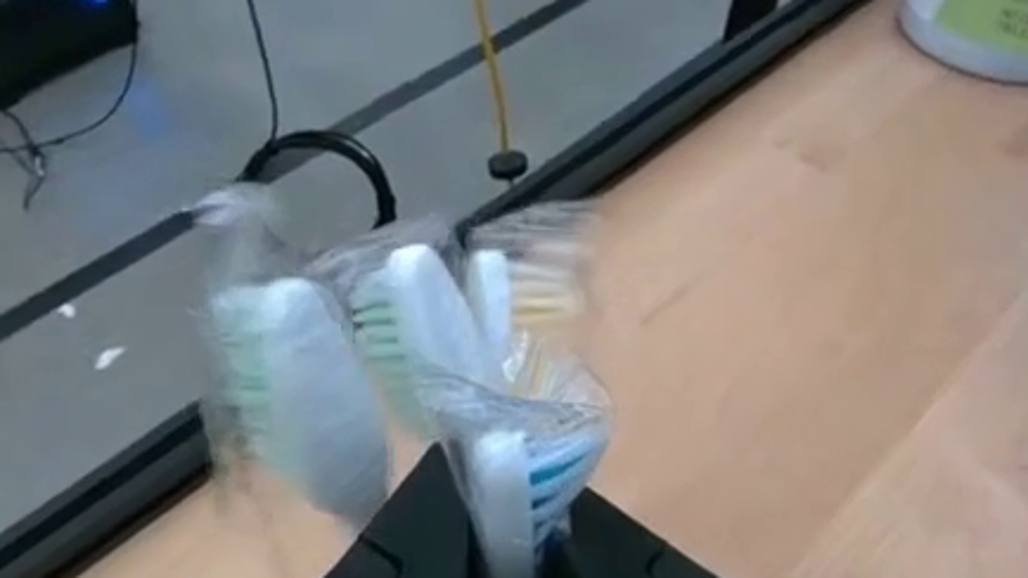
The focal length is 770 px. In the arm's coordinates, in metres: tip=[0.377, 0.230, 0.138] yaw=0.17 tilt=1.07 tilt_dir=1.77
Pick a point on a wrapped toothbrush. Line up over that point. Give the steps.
Wrapped toothbrush: pixel (498, 498)
Spot straight below the gripper: (486, 475)
Error right in the image ≈ 0.000 m
Error up in the image ≈ -0.019 m
Image right, in the arm's axes = (cos(yaw), sin(yaw)) = (cos(0.17), sin(0.17)) = (0.986, 0.169)
Image up, in the arm's axes = (-sin(yaw), cos(yaw)) = (-0.169, 0.986)
Move = error right × image right + error up × image up = 0.000 × (0.986, 0.169) + (-0.019) × (-0.169, 0.986) = (0.003, -0.019) m
New position = tip + move = (0.377, 0.230) + (0.003, -0.019) = (0.380, 0.211) m
Distance to move = √(0.003² + (-0.019)²) = 0.019 m
Lined up already (within 0.02 m)? 0.019 < 0.02, so yes
